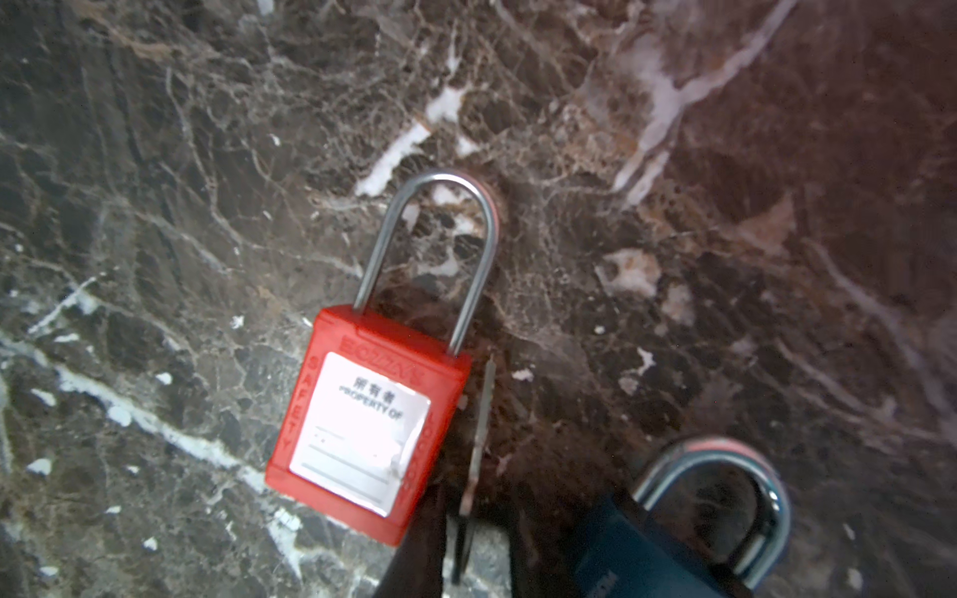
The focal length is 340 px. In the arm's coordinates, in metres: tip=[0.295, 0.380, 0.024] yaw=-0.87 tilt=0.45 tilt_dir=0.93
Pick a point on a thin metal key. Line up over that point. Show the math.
Thin metal key: pixel (479, 430)
Going straight down, the gripper lands at: (470, 500)
Gap right in the picture ≈ 0.003 m
Gap up in the picture ≈ 0.017 m
Picture right, in the arm's axes = (cos(yaw), sin(yaw)) = (cos(-0.87), sin(-0.87)) = (0.645, -0.764)
Picture up, in the arm's axes = (-sin(yaw), cos(yaw)) = (0.764, 0.645)
Move = gap right × picture right + gap up × picture up = 0.003 × (0.645, -0.764) + 0.017 × (0.764, 0.645) = (0.015, 0.009) m
Goal = tip + move = (0.295, 0.380) + (0.015, 0.009) = (0.310, 0.389) m
Distance to move = √(0.015² + 0.009²) = 0.017 m
Lined up to begin with (within 0.02 m)? 0.017 < 0.02, so yes
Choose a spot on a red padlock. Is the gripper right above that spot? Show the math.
Red padlock: pixel (363, 419)
Going straight down, the gripper lands at: (470, 500)
Gap right in the picture ≈ -0.024 m
Gap up in the picture ≈ 0.026 m
Picture right, in the arm's axes = (cos(yaw), sin(yaw)) = (cos(-0.87), sin(-0.87)) = (0.645, -0.764)
Picture up, in the arm's axes = (-sin(yaw), cos(yaw)) = (0.764, 0.645)
Move = gap right × picture right + gap up × picture up = -0.024 × (0.645, -0.764) + 0.026 × (0.764, 0.645) = (0.004, 0.035) m
Goal = tip + move = (0.295, 0.380) + (0.004, 0.035) = (0.299, 0.415) m
Distance to move = √(0.004² + 0.035²) = 0.035 m
Lined up (within 0.02 m)? 0.035 ≥ 0.02, so no
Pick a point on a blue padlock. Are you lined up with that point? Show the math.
Blue padlock: pixel (647, 548)
Going straight down, the gripper lands at: (470, 500)
Gap right in the picture ≈ 0.044 m
Gap up in the picture ≈ -0.005 m
Picture right, in the arm's axes = (cos(yaw), sin(yaw)) = (cos(-0.87), sin(-0.87)) = (0.645, -0.764)
Picture up, in the arm's axes = (-sin(yaw), cos(yaw)) = (0.764, 0.645)
Move = gap right × picture right + gap up × picture up = 0.044 × (0.645, -0.764) + (-0.005) × (0.764, 0.645) = (0.025, -0.037) m
Goal = tip + move = (0.295, 0.380) + (0.025, -0.037) = (0.320, 0.343) m
Distance to move = √(0.025² + (-0.037)²) = 0.045 m
Lined up (within 0.02 m)? 0.045 ≥ 0.02, so no
